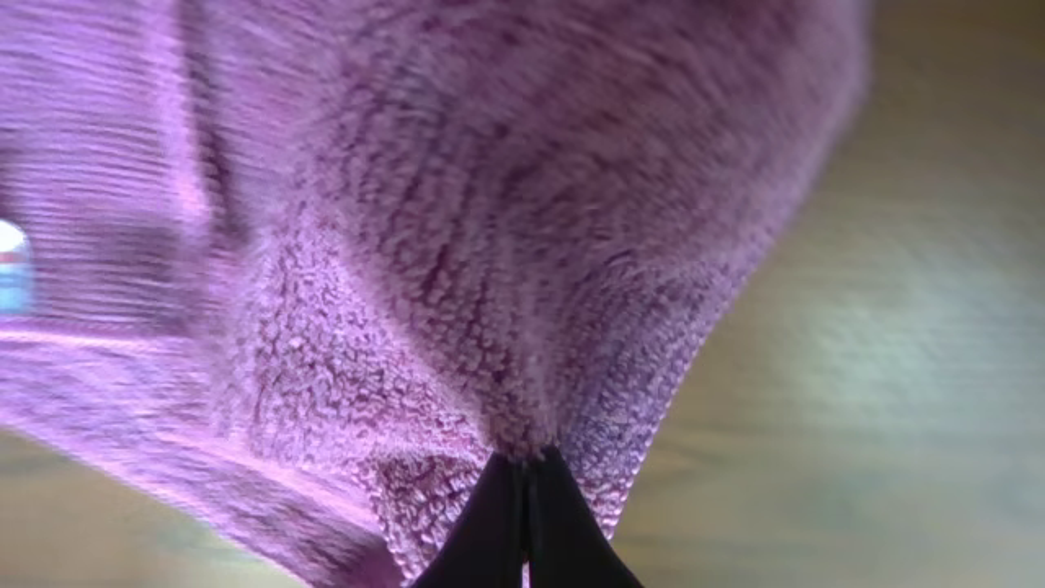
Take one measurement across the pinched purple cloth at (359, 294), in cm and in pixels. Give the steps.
Real size: about 16.5 cm
Edges: (36, 294), (735, 294)
Size in the image = 735 - 36 = 699 px
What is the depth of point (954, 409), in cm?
17.9
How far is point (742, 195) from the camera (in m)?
0.121
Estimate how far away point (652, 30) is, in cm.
9.8
